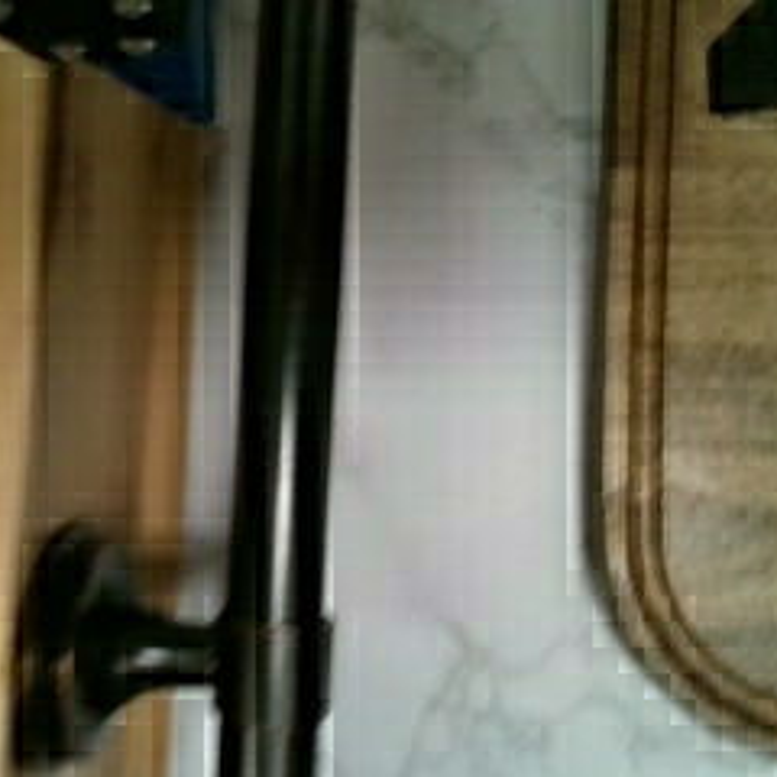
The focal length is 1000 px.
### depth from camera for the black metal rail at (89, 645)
~20.0 cm.

